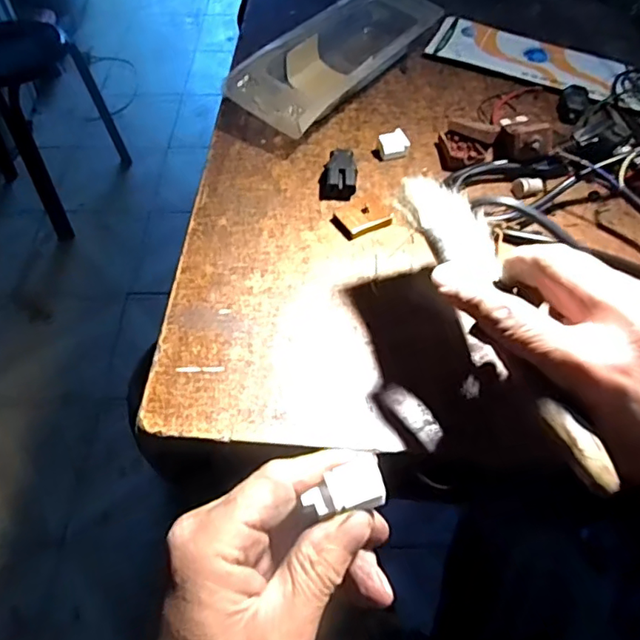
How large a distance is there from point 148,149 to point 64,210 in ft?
1.132

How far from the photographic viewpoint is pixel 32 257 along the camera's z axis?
57.31 inches

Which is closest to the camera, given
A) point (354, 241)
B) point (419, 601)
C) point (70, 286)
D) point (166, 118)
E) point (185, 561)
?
point (185, 561)

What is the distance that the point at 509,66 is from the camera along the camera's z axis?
548 mm

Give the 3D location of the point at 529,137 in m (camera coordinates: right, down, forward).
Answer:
(0.167, -0.145, 0.437)

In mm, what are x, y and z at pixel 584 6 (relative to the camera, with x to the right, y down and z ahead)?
(329, -390, 676)

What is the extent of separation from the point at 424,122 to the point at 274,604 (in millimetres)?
420

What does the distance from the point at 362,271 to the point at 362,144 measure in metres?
0.144

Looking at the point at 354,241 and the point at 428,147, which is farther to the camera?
the point at 428,147

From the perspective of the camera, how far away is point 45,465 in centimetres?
109.2

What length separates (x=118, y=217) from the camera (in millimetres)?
1519

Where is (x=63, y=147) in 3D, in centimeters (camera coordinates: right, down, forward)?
(-84.0, -56.4, 175.4)

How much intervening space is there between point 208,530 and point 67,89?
6.996ft

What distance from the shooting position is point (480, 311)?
27.4cm

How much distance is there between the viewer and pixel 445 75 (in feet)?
1.778

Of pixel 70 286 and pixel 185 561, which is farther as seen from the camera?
pixel 70 286

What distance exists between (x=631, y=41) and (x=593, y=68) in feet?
0.366

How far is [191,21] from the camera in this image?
2216mm

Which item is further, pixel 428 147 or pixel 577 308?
pixel 428 147

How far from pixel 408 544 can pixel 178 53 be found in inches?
76.04

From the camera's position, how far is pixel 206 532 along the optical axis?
0.215 metres

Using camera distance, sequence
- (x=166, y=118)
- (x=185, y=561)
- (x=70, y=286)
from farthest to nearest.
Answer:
(x=166, y=118) → (x=70, y=286) → (x=185, y=561)

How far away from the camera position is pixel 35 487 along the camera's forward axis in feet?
3.476
